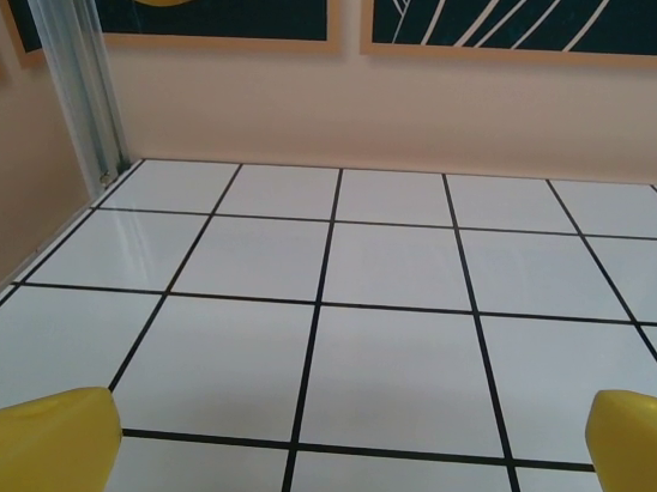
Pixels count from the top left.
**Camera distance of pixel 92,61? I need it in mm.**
It's 461 mm away.

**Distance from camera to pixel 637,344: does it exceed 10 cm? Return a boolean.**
true

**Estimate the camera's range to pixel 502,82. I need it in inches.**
Looks like 17.3 in.

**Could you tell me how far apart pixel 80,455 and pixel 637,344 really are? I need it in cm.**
It's about 29.5 cm.

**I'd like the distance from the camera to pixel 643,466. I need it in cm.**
7.4 cm from the camera.

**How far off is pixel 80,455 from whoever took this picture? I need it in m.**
Close to 0.086 m.

